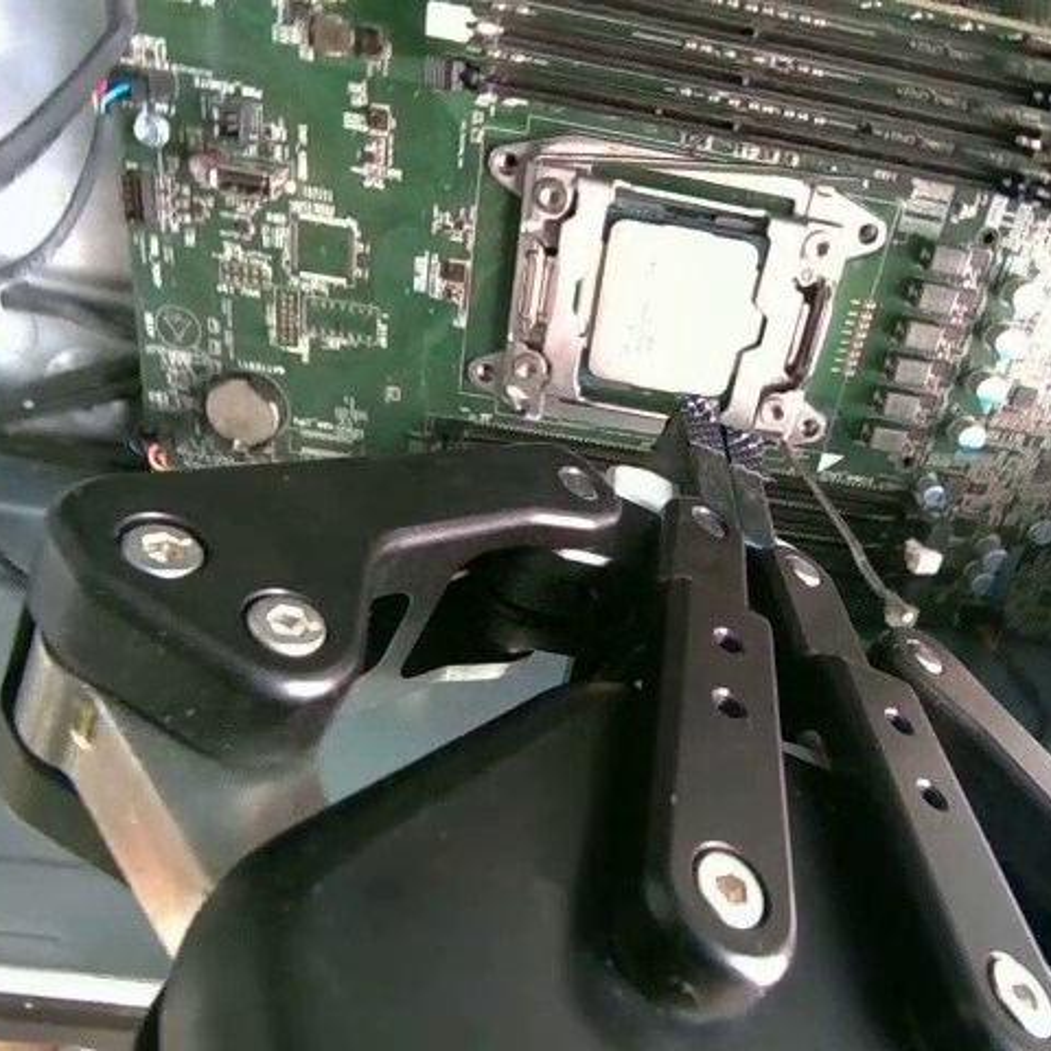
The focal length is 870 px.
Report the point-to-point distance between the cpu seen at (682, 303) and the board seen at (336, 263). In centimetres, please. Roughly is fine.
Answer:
9cm.
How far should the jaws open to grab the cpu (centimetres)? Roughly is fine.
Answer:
4cm.
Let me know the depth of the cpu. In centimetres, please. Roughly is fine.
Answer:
23cm.
